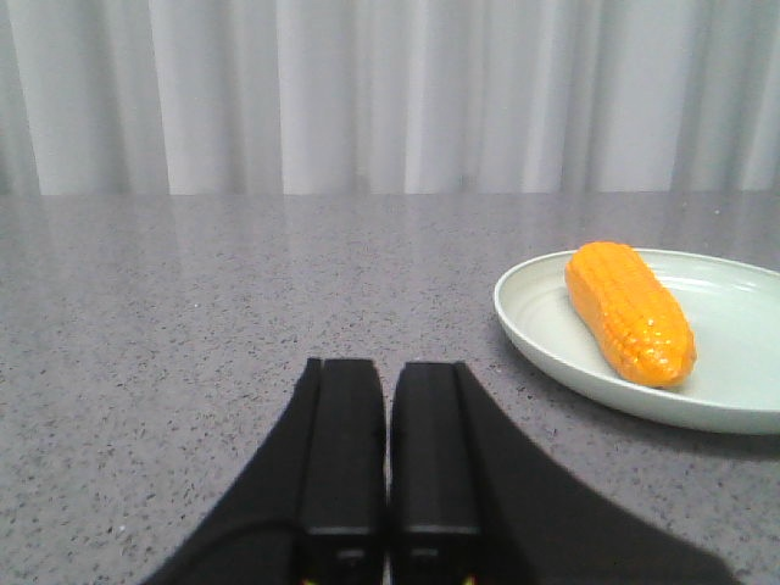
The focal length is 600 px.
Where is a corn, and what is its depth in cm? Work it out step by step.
Location: (638, 323)
Opposite edges: (595, 337), (670, 291)
Size in pixels = sqrt((670 - 595)^2 + (337 - 291)^2) = 88 px
Real size: about 4.5 cm
Depth = focal length * real size / size in pixels = 600 * 4.5 / 88 = 30.7 cm
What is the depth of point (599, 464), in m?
0.250
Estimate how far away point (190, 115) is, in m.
0.673
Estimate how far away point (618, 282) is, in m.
0.334
